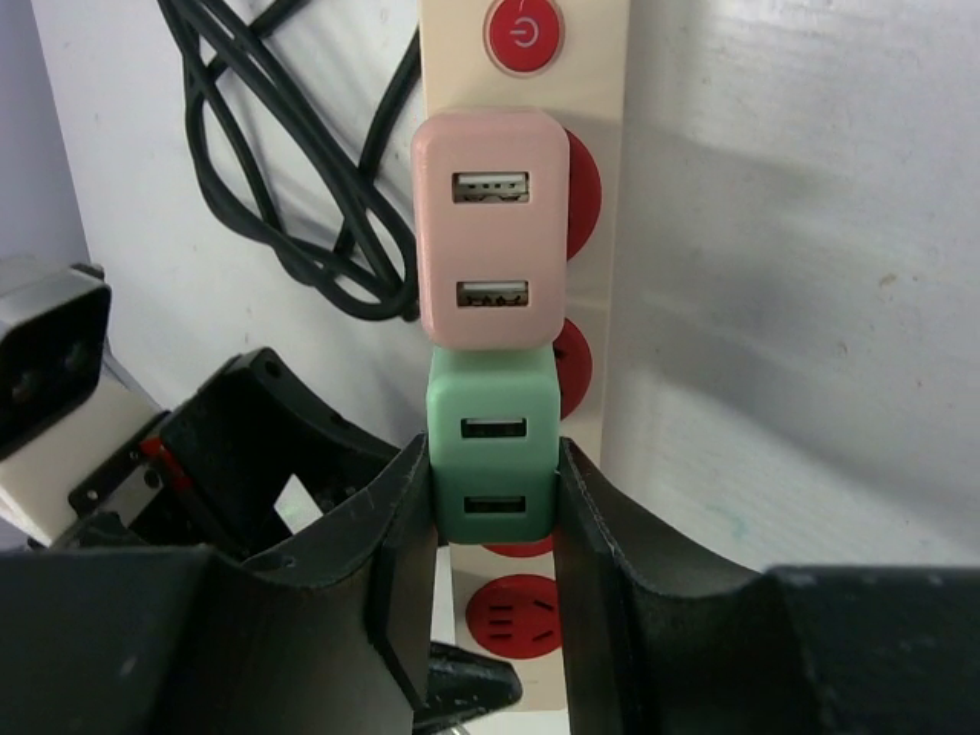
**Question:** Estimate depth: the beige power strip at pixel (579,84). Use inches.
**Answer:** 5.0 inches.

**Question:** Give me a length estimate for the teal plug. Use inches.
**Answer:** 1.6 inches.

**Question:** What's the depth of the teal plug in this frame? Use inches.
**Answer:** 4.6 inches.

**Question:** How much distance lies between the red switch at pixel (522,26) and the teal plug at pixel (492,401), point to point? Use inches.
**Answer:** 3.0 inches.

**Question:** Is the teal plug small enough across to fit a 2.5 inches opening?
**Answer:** Yes.

